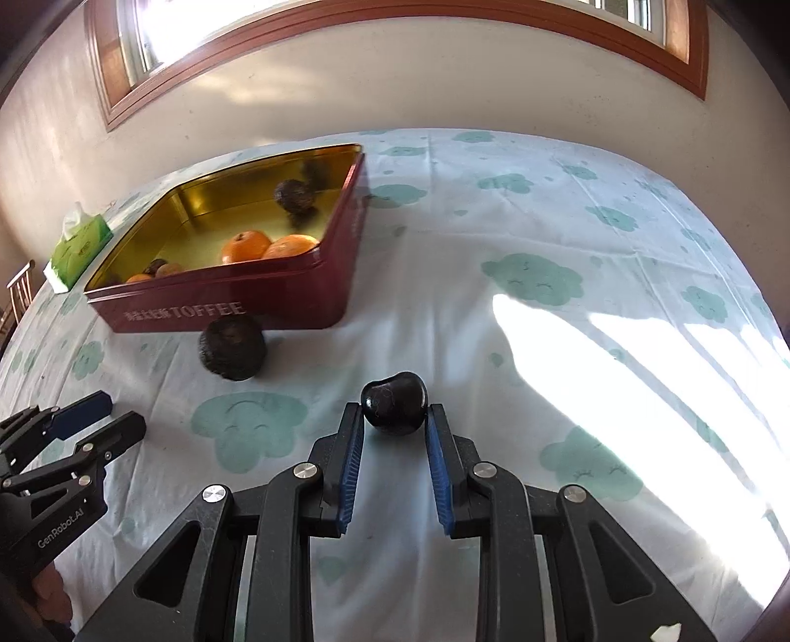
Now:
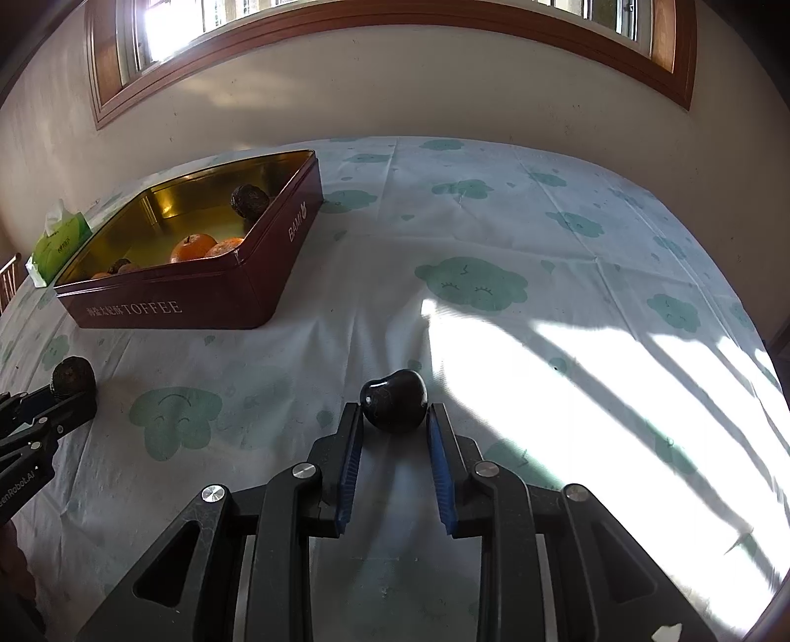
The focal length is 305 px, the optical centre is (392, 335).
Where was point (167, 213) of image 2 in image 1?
[197, 210]
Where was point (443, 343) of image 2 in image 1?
[519, 338]
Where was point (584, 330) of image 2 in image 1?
[633, 322]
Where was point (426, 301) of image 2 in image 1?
[496, 297]
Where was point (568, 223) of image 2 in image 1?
[606, 217]
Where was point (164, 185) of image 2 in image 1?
[193, 183]
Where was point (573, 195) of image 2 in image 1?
[605, 188]
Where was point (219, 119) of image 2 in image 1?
[238, 115]
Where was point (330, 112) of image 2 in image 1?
[354, 105]
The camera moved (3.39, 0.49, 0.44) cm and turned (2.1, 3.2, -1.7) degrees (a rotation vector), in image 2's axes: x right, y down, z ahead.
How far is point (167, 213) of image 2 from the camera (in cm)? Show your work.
Same point in image 1: (197, 210)
Lens distortion: too large to triangulate
Estimated depth ≈ 27.4 cm
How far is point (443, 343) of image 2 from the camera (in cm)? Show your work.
Same point in image 1: (519, 338)
Lens distortion: too large to triangulate
Estimated depth ≈ 15.6 cm
